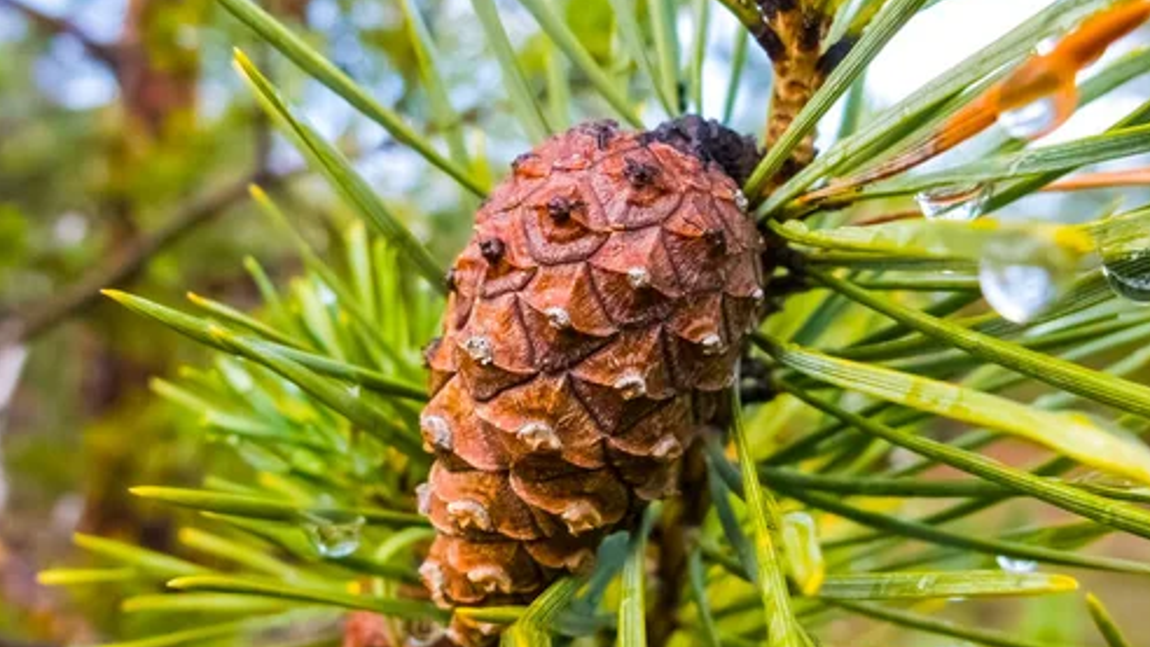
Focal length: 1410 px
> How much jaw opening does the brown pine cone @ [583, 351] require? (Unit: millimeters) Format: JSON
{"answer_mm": 24}
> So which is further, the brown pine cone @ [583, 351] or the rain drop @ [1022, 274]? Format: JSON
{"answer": "brown pine cone"}
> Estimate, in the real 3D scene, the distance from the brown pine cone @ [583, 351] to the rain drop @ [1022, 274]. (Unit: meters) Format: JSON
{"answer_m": 0.037}
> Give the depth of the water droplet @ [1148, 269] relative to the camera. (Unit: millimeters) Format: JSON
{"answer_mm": 99}
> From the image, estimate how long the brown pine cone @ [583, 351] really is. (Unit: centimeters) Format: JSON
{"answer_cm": 4.6}
